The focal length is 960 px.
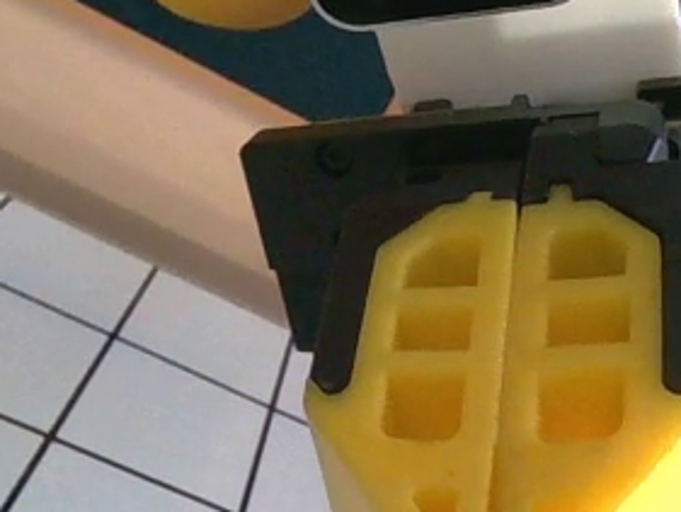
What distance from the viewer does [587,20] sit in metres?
0.153

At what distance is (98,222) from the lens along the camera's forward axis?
73.7 cm

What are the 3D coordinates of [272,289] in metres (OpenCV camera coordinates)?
(-0.050, 0.026, 0.743)

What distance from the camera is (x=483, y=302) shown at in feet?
0.406

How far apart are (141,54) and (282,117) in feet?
0.337

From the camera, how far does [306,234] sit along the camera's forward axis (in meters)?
0.170

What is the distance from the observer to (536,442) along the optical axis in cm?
10.7

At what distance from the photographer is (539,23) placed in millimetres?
157

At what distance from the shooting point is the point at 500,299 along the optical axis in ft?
0.403

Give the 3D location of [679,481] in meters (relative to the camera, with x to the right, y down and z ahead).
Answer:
(0.038, 0.025, 0.103)

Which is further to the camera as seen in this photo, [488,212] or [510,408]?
[488,212]

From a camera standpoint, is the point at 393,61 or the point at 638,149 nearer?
the point at 638,149

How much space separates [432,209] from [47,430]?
15.18 inches

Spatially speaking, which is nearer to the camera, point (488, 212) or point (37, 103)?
point (488, 212)

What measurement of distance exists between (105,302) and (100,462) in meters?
0.138

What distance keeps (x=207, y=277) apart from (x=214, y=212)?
0.172 feet

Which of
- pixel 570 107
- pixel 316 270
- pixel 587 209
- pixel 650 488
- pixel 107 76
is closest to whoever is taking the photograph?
pixel 650 488

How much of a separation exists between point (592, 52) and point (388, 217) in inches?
1.87

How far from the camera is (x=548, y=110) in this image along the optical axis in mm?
153

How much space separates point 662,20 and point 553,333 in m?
0.062

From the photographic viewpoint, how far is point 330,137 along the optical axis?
0.529ft

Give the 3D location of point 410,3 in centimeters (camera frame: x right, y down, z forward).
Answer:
(1.1, -3.7, 14.2)

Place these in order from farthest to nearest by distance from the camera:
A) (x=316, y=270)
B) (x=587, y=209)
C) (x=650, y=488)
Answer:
1. (x=316, y=270)
2. (x=587, y=209)
3. (x=650, y=488)
